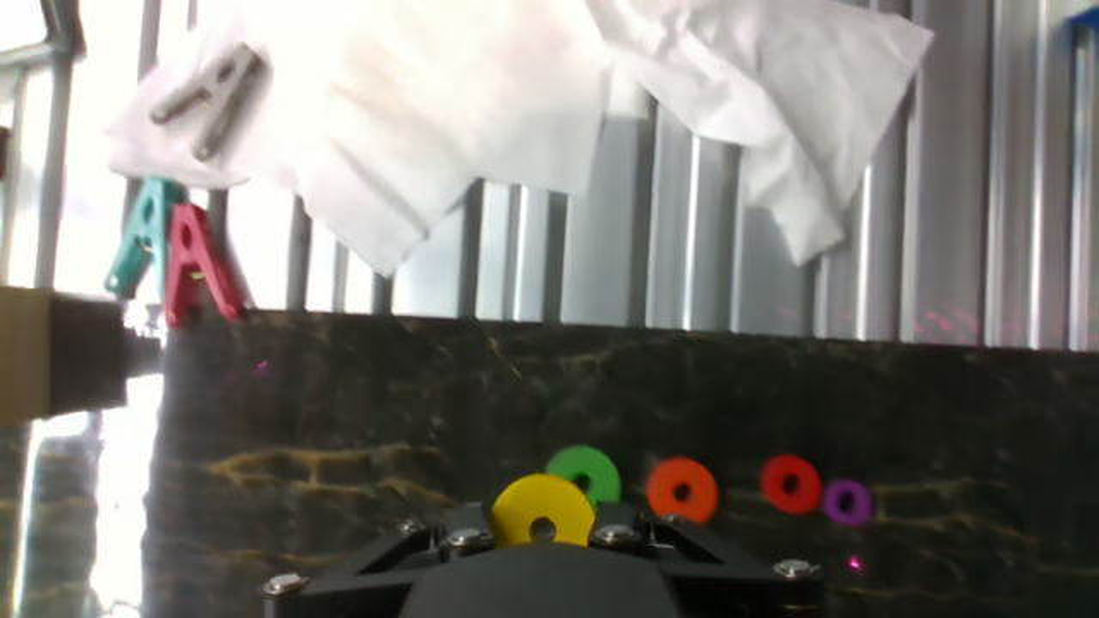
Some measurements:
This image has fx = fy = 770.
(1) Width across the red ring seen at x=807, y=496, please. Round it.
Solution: 3 cm
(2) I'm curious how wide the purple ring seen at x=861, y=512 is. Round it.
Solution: 2 cm
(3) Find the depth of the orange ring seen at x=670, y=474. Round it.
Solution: 35 cm
